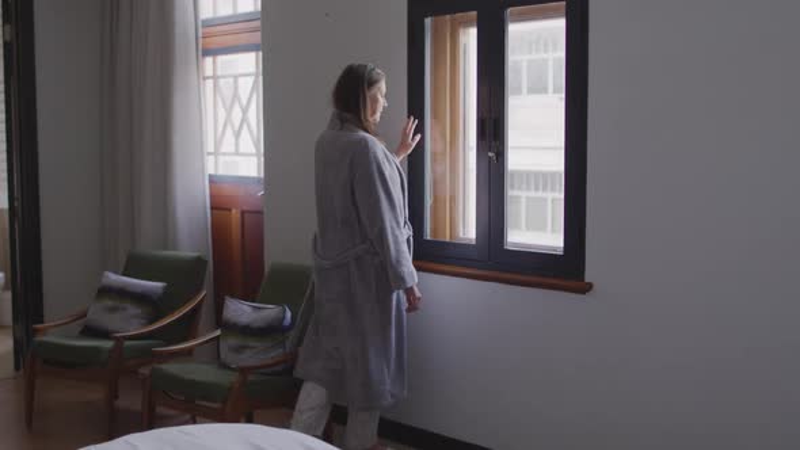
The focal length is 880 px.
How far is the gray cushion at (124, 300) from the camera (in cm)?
403.9
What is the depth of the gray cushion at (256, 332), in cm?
346.5
